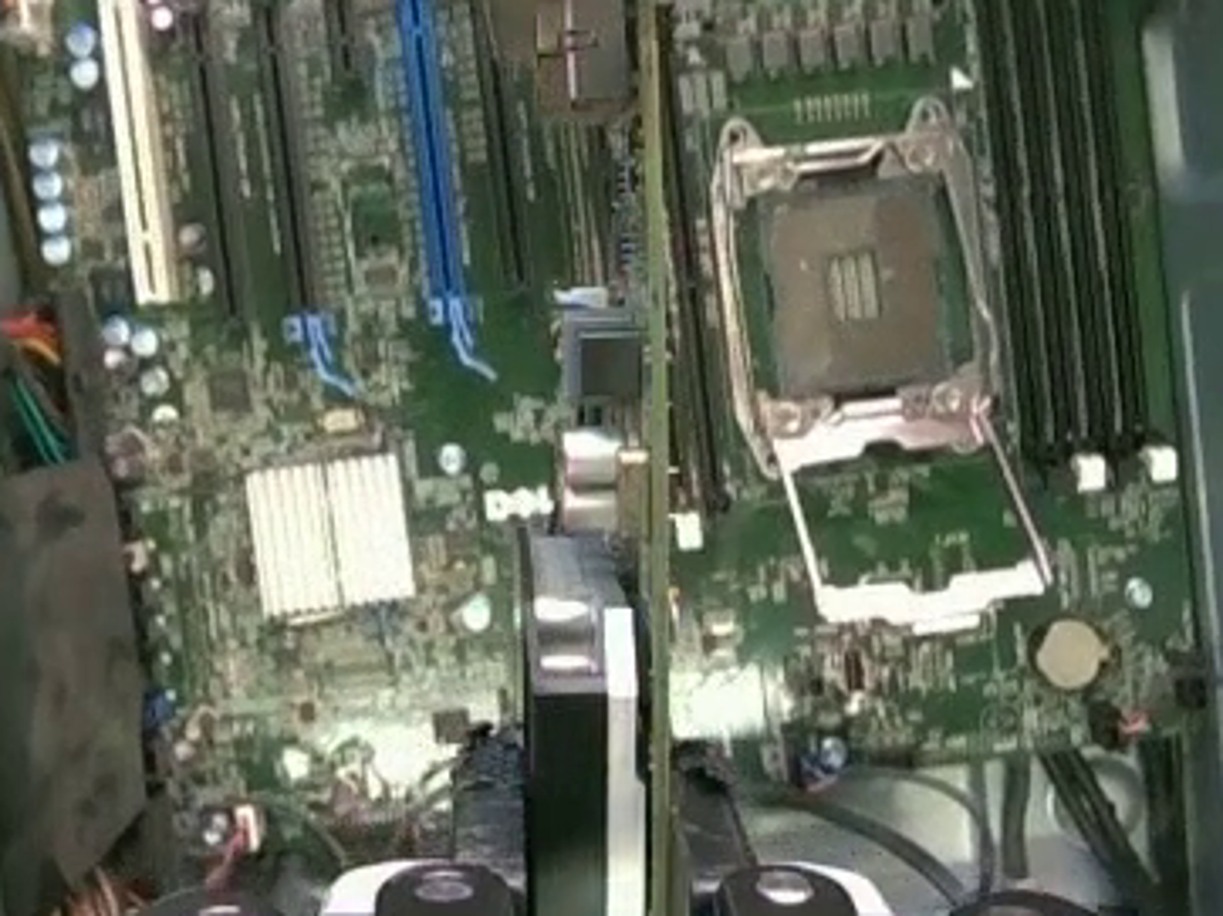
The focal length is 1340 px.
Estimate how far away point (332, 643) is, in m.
0.387
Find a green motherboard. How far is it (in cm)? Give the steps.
Location: (363, 282)
Edges: (70, 346), (1151, 197)
Size in pixels = √((1151 − 70)² + (346 − 197)²) = 1091 px
Actual size ≈ 31.1 cm
Depth = focal length × actual size ÷ size in pixels = 1340 × 31.1 ÷ 1091 = 38.2 cm
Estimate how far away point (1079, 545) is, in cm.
38.9
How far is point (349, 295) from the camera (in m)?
0.383
